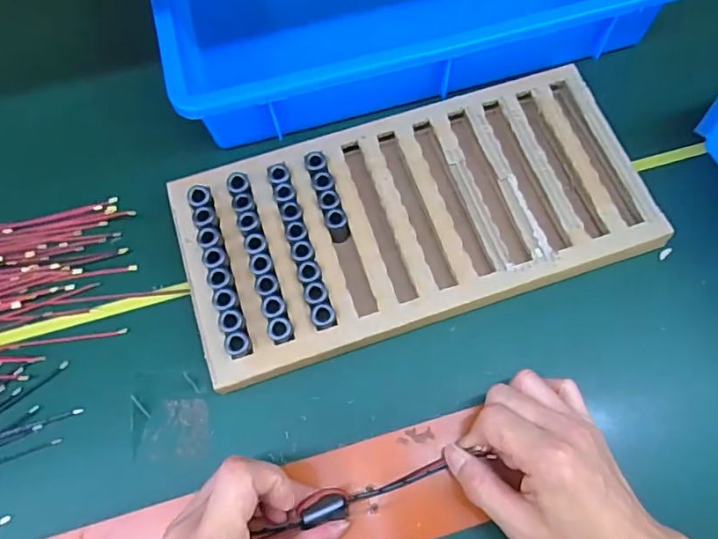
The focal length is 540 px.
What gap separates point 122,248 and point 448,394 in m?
0.280

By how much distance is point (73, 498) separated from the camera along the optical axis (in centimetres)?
37.9

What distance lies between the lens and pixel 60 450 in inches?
15.42

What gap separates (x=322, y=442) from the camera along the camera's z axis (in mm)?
386

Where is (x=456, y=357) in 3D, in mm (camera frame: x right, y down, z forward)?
(72, 65, 394)

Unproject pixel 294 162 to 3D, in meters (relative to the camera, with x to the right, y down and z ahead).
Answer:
(-0.052, -0.086, 0.439)

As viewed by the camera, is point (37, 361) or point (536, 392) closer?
point (536, 392)

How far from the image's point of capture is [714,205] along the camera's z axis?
0.422 metres

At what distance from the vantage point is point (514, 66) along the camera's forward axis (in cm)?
49.6

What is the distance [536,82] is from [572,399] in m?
0.266

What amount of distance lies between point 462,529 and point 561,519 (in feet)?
0.243

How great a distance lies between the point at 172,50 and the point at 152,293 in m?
0.188

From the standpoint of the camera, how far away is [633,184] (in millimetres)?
418

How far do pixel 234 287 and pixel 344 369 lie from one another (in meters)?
0.102

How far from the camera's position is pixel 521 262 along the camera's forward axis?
407mm

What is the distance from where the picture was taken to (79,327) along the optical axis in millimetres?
425

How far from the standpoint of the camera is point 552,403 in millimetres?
343

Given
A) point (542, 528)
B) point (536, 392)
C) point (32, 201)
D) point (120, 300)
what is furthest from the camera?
point (32, 201)

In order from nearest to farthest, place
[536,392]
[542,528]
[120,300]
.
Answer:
[542,528]
[536,392]
[120,300]

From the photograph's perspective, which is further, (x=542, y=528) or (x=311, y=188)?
(x=311, y=188)

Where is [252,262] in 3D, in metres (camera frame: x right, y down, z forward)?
(-0.078, -0.005, 0.402)

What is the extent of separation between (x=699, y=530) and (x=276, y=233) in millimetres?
369

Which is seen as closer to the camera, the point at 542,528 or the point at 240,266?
the point at 542,528
